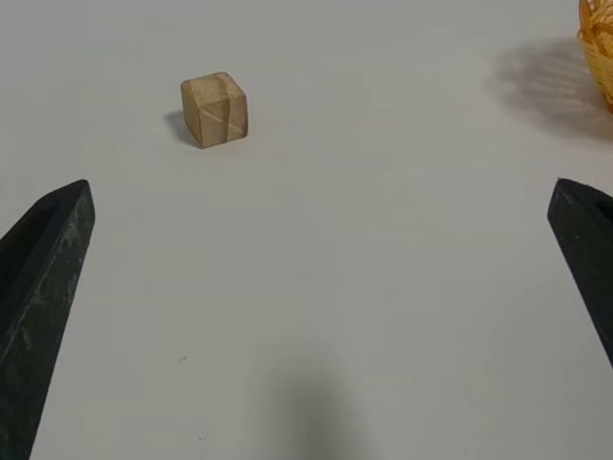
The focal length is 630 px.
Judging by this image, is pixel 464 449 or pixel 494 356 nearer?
pixel 464 449

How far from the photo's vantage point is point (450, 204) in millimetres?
278

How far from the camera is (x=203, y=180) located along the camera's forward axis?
0.29 metres

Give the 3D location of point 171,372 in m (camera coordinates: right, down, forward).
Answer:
(-0.047, 0.049, 0.214)

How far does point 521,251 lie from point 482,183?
0.04 meters

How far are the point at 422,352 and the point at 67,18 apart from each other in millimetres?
338

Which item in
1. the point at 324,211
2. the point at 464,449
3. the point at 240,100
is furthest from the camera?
the point at 240,100

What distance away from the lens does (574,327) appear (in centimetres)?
23.1

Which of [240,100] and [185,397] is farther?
[240,100]

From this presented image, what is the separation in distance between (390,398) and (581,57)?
26.5 centimetres

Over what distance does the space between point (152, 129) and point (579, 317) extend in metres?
0.21

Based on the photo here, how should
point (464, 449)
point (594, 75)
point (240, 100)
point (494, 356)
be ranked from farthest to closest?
1. point (594, 75)
2. point (240, 100)
3. point (494, 356)
4. point (464, 449)

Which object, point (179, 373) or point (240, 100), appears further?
point (240, 100)

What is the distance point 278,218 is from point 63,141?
0.413ft

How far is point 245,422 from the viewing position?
0.660ft

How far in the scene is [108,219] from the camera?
0.27 m

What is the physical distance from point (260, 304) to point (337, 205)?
0.06 meters

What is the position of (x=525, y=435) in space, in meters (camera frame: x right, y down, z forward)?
(0.068, 0.064, 0.200)

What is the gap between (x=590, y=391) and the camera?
0.21 meters

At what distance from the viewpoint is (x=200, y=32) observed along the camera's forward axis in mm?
400

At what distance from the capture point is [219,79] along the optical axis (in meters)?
0.30

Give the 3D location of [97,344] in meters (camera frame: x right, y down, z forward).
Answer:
(-0.075, 0.041, 0.222)

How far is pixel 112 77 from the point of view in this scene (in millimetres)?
359
